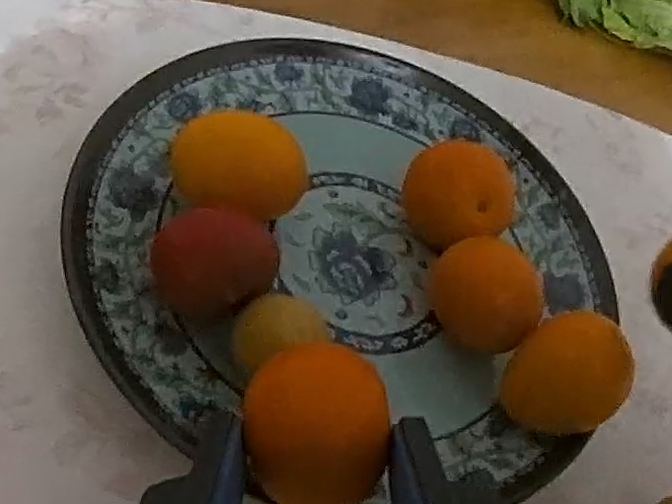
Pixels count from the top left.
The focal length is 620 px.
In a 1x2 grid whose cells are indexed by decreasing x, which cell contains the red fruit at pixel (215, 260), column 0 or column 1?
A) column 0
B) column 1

B) column 1

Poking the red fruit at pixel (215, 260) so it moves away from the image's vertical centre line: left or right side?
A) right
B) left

A) right

